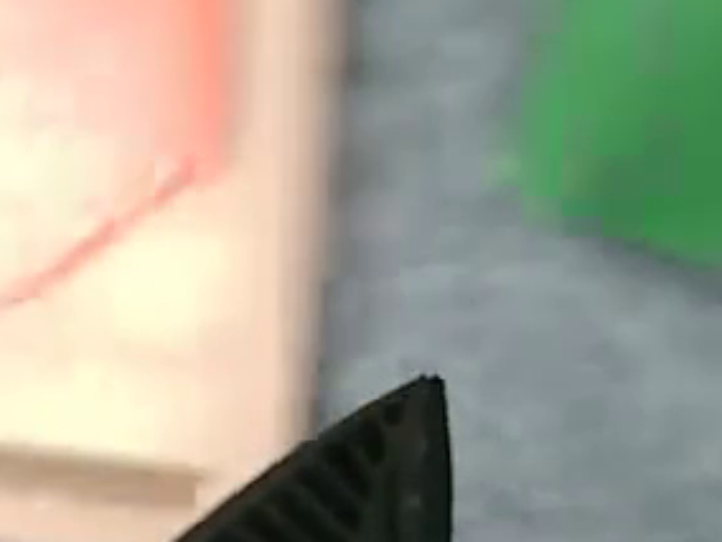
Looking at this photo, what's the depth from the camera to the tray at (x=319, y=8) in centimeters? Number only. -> 14.6
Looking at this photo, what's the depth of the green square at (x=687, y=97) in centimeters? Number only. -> 14.4
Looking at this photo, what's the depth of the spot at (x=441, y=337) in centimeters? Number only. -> 16.9
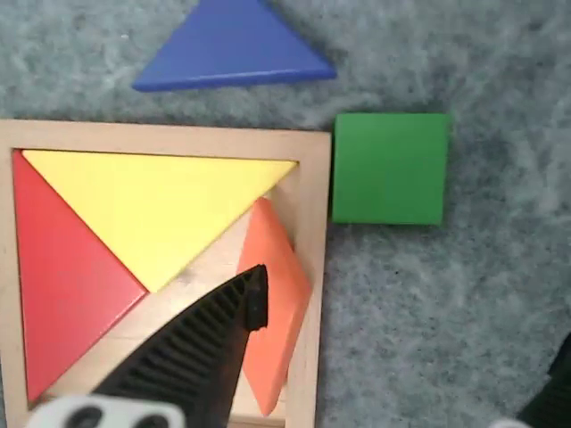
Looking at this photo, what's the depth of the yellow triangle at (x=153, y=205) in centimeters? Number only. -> 14.7
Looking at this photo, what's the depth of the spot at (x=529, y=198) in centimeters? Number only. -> 13.7
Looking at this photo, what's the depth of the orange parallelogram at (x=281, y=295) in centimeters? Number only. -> 13.8
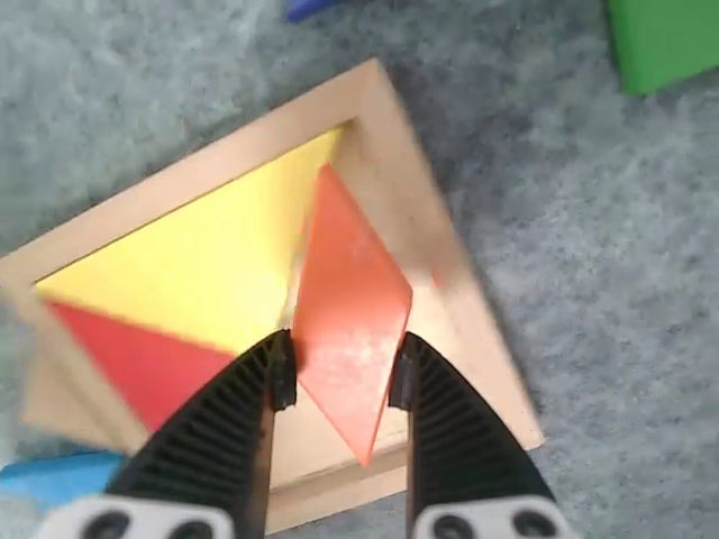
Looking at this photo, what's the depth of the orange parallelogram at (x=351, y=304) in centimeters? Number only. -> 11.8
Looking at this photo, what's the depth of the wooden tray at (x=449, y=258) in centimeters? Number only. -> 14.5
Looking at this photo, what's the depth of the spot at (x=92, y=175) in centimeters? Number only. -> 16.0
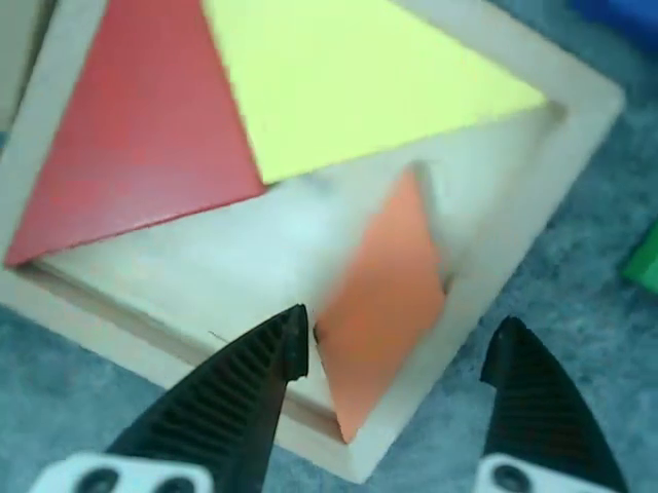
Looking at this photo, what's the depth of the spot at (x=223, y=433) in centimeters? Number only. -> 8.4
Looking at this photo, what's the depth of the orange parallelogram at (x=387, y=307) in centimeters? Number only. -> 13.3
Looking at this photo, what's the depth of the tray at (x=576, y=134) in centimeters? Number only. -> 11.7
